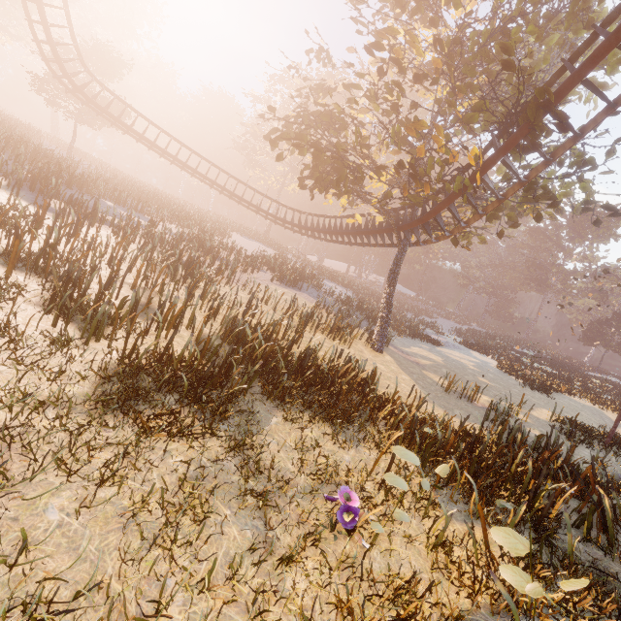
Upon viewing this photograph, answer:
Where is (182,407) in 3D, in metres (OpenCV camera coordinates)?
(-2.43, 1.84, 5.92)

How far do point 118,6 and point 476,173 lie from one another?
6321 centimetres

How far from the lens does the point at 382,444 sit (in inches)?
328

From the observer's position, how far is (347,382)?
1095 centimetres

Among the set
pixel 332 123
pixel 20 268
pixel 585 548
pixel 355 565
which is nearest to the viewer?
pixel 355 565

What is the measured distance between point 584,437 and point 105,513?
1870 cm

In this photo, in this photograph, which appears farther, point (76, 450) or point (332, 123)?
point (332, 123)

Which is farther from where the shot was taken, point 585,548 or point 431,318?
point 431,318

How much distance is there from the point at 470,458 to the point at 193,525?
8222 mm

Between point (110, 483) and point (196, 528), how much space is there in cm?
132

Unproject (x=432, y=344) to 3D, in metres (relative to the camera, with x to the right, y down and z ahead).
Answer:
(11.07, 3.13, 28.23)

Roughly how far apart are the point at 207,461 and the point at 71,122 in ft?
301

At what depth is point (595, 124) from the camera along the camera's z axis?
30.6 ft

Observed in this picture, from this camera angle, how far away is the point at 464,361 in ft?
81.3

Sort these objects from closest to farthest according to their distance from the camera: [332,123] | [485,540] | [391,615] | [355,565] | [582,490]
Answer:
1. [391,615]
2. [355,565]
3. [485,540]
4. [582,490]
5. [332,123]

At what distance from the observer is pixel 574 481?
923 centimetres

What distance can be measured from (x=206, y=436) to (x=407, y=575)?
403 cm

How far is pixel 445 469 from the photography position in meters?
4.93

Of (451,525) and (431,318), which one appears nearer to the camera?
(451,525)

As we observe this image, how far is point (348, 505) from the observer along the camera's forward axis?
16.9 ft

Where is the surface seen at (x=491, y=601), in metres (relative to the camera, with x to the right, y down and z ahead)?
(2.66, 4.28, 4.57)

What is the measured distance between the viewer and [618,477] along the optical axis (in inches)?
478

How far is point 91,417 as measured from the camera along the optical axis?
15.8 ft
